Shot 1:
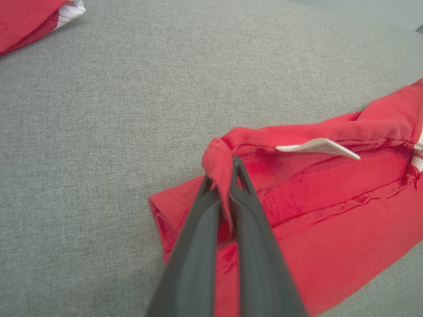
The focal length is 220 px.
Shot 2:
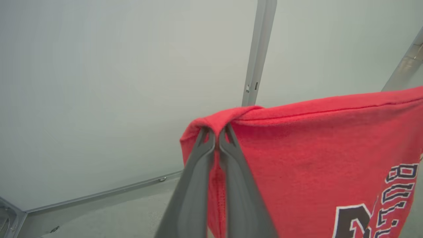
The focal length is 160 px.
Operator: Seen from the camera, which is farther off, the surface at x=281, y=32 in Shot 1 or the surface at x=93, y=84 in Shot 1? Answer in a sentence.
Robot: The surface at x=281, y=32 in Shot 1 is more distant.
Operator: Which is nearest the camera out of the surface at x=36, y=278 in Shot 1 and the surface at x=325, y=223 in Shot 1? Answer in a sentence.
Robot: That's the surface at x=36, y=278 in Shot 1.
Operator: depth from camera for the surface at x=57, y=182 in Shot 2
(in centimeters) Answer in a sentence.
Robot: It's roughly 49.1 centimetres from the lens.
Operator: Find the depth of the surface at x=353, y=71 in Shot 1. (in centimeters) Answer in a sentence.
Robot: I'd estimate 27.5 centimetres.
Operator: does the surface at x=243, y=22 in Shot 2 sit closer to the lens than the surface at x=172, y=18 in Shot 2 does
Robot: nope
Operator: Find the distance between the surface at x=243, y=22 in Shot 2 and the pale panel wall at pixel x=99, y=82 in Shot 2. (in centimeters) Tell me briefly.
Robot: roughly 39.3 centimetres
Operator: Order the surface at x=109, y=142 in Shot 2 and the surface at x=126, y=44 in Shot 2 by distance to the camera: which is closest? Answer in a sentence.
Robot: The closer one is the surface at x=126, y=44 in Shot 2.
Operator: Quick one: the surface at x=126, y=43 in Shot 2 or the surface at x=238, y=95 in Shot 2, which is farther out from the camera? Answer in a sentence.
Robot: The surface at x=238, y=95 in Shot 2 lies farther out.
